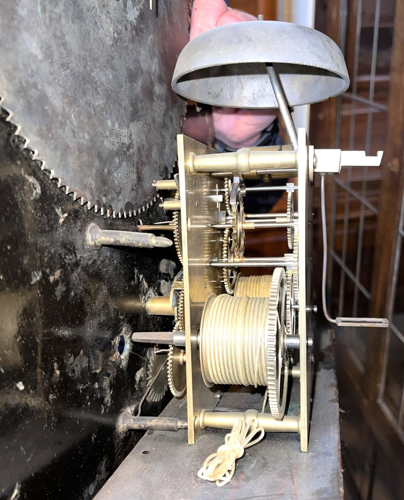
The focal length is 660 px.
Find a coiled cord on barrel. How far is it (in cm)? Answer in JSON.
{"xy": [235, 341], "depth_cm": 35.1}
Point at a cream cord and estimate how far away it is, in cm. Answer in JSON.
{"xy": [231, 451], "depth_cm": 32.4}
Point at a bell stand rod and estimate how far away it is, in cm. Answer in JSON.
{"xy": [283, 105], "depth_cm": 39.1}
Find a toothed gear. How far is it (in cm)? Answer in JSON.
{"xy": [277, 345], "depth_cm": 34.5}
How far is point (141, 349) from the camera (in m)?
0.401
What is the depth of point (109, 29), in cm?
35.3
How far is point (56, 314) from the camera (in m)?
0.317
